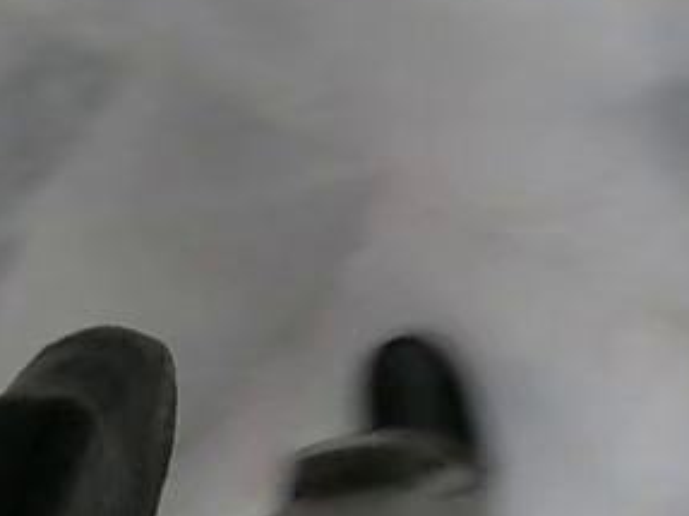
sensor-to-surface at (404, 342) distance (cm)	58
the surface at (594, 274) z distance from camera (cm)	56
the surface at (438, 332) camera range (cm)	58
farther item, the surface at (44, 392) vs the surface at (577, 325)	surface at (577, 325)
